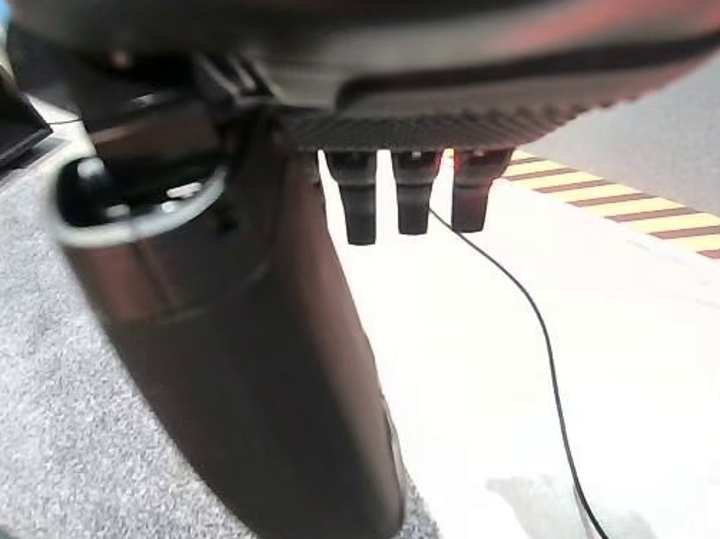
Is pixel (294, 152) less than 1 inch away from where the picture was taken?
nope

Depth check: which is nearer the camera, pixel (417, 7) or pixel (338, 362)?
pixel (417, 7)

Which has the larger depth value, pixel (334, 368) or pixel (428, 57)?
pixel (334, 368)

how far pixel (417, 7) from pixel (428, 57)
0.2 inches

Judging from the image, how far is pixel (338, 362) from pixel (294, 152)?
1.3 inches

Depth to pixel (561, 122), please.
2.5 inches

Length of the straight line joining pixel (334, 368) and pixel (561, 122)?
2.1 inches

